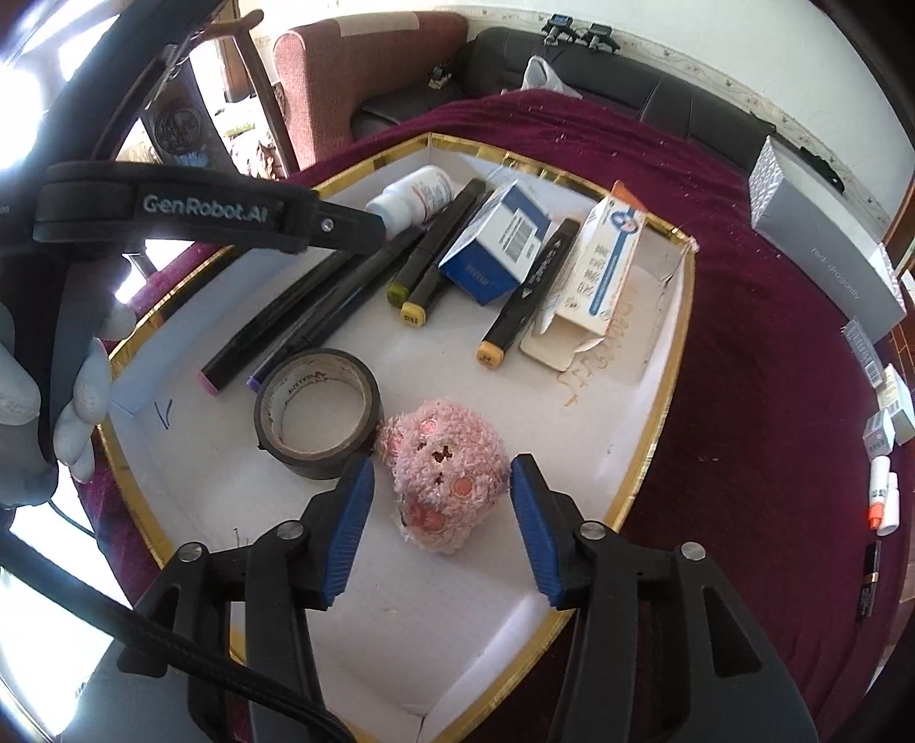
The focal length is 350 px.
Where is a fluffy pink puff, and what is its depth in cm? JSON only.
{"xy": [446, 458], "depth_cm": 11.8}
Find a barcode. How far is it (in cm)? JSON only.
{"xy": [525, 228], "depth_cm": 18.2}
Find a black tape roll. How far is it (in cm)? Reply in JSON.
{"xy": [322, 364], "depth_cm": 16.1}
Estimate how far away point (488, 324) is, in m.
0.188
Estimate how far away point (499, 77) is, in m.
1.047
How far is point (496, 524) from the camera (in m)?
0.135
